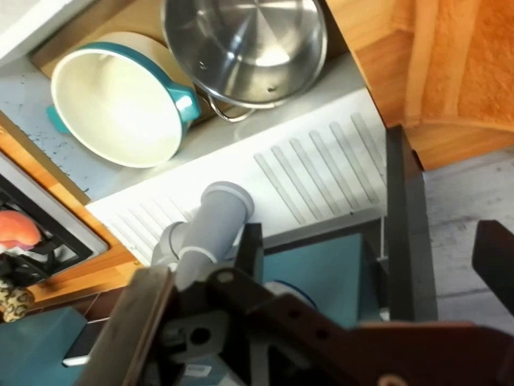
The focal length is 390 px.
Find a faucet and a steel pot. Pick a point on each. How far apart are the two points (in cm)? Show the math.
Faucet: pixel (215, 222), depth: about 33.3 cm
Steel pot: pixel (242, 59), depth: about 35.6 cm
Offset in the image plane: about 14.7 cm
Depth offset = 35.6 - 33.3 = 2.3 cm
Straight-line distance = sqrt(offset in the image plane^2 + depth offset^2) = sqrt(14.7^2 + 2.3^2) = 14.9 cm
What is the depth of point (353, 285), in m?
0.29
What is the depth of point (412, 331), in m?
0.09
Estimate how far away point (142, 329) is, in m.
0.09
